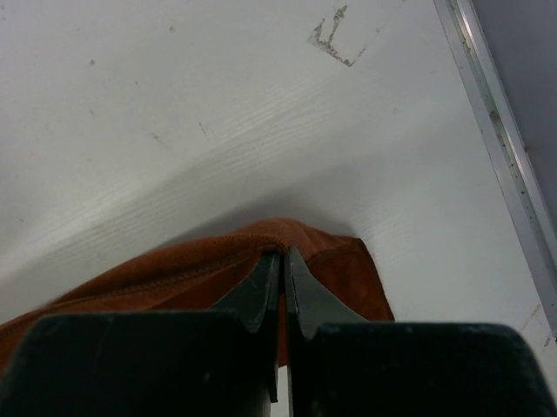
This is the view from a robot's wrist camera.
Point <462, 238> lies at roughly 12.7 in from the camera.
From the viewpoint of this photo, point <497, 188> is 12.4 in away.
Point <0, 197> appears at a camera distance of 12.4 in.
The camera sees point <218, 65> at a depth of 11.6 in.
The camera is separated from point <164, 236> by 12.7 in.
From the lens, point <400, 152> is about 12.1 in away.
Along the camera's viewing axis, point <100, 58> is 11.6 in out.
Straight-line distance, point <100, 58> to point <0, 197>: 6.3 in.
